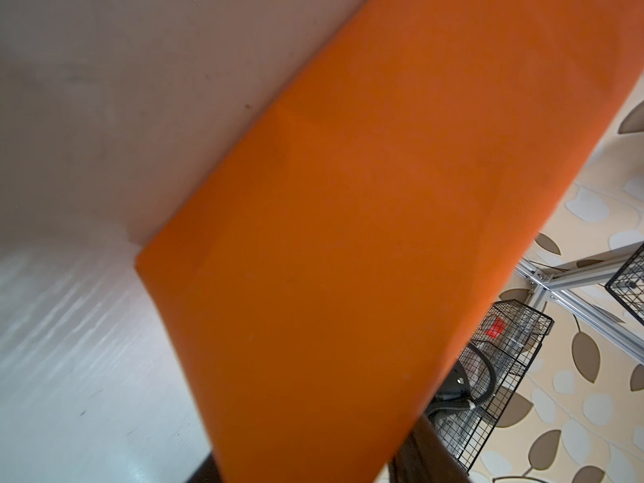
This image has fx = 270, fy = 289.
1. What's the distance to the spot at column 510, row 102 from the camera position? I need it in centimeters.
7.4 centimeters
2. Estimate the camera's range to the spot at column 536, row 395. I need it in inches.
26.5 inches
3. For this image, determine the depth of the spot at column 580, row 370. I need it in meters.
0.678 meters
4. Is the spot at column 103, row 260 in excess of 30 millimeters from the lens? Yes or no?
Yes
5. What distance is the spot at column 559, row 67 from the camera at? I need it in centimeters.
7.7 centimeters
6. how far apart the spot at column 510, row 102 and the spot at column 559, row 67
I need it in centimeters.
2.1 centimeters
